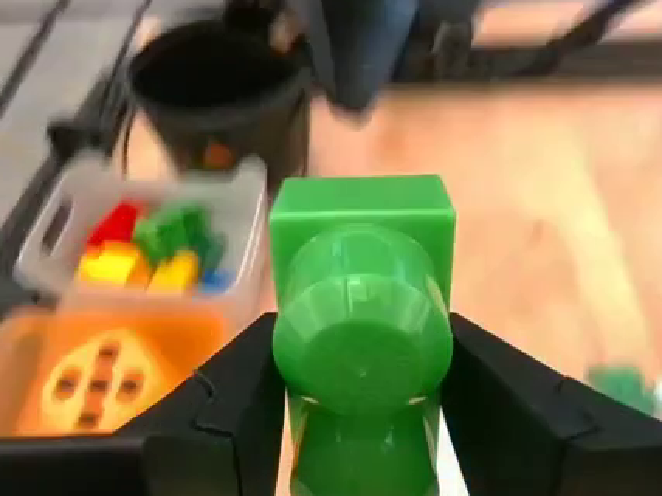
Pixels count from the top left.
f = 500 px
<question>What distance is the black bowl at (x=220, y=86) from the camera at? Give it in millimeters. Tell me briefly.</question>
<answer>Measured from the camera, the black bowl at (x=220, y=86) is 546 millimeters away.</answer>
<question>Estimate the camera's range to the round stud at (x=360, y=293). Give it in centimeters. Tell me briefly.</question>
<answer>The distance from the camera to the round stud at (x=360, y=293) is 7.1 centimeters.</answer>
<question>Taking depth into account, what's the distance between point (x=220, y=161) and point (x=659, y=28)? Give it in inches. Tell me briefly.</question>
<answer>Point (x=220, y=161) and point (x=659, y=28) sit about 22.5 inches from each other.</answer>
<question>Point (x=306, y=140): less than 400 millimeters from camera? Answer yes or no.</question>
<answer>no</answer>
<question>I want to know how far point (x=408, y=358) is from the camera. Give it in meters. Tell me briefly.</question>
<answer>The distance from the camera to point (x=408, y=358) is 0.072 meters.</answer>
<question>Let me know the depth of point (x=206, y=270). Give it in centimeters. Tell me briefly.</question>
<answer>In camera coordinates, point (x=206, y=270) has a depth of 46.8 centimeters.</answer>
